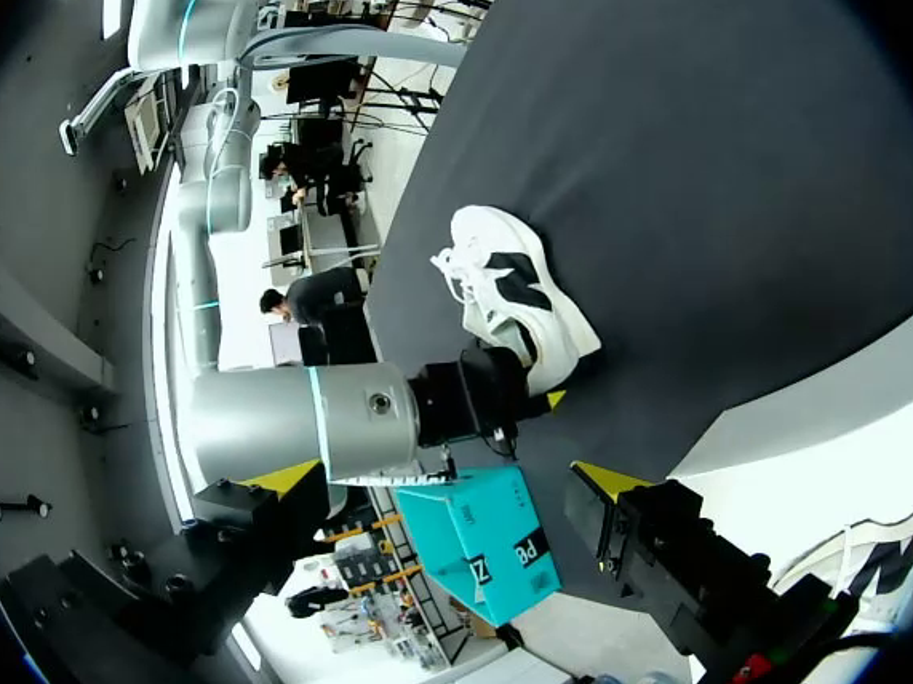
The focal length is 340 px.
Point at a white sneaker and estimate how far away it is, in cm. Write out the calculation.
Position in the image: (494, 261)
Endpoints: (462, 325), (549, 273)
Apparent span = √((549 − 462)² + (325 − 273)²) = 101 px
True span ≈ 13.1 cm
Depth = focal length × true span ÷ apparent span = 340 × 13.1 ÷ 101 = 44.1 cm
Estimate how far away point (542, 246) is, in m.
0.418
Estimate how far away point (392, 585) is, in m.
2.338
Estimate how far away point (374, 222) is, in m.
3.252
